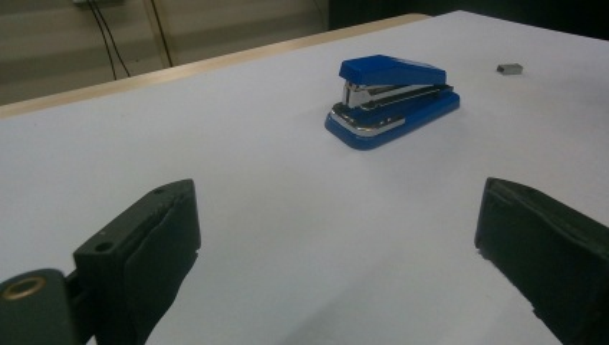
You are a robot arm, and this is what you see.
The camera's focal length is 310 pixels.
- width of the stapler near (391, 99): 2.7in
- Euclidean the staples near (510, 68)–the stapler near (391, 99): 7.9in
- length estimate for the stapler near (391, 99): 4.3in
